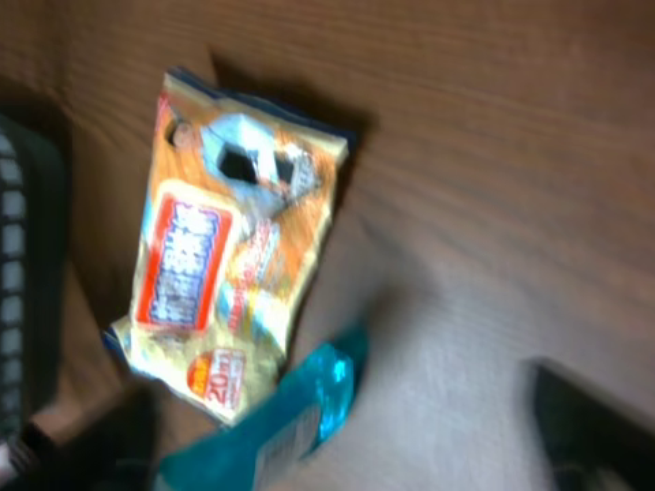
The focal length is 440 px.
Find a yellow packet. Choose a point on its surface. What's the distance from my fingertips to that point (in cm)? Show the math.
Where the fingertips would meet: pixel (329, 406), depth ≈ 9.5 cm
Yellow packet: pixel (247, 158), depth ≈ 24.5 cm
Forward = object depth - fingertip depth = 24.5 - 9.5 = 15.0 cm
Right of the fingertips ≈ -4.5 cm
Down from the fingertips ≈ -8.2 cm
Total distance = √(forward² + right² + down²) = √(15.0² + (-4.5)² + (-8.2)²) = 17.7 cm
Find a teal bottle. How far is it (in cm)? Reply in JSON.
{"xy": [242, 457], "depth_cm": 19.6}
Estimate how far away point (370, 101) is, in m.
0.244
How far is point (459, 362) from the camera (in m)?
0.244
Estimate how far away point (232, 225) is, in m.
0.253
